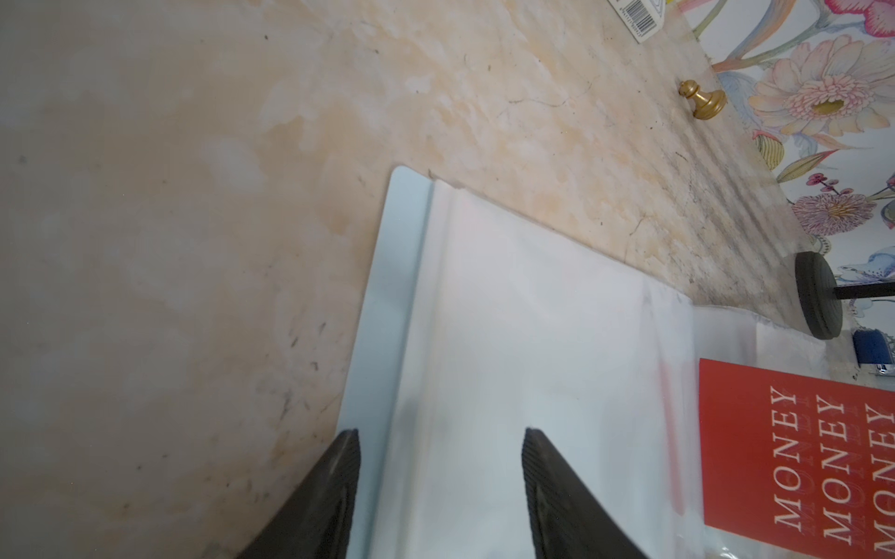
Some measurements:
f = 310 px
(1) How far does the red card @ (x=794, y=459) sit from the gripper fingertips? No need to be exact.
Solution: Something like 9 in.
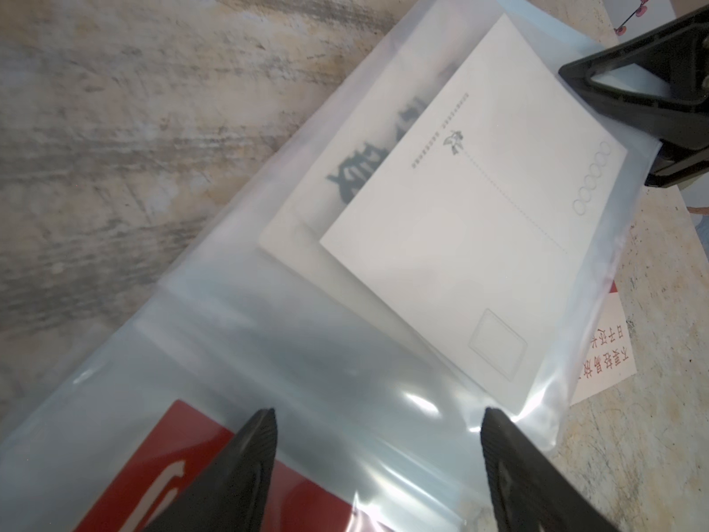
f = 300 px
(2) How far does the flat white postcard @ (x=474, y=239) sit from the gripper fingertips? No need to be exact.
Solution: Something like 3 in.
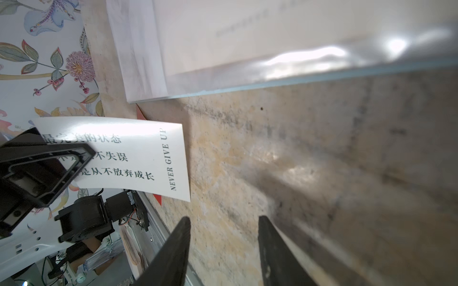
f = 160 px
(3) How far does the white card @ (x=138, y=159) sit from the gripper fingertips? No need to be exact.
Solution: Something like 5 in.
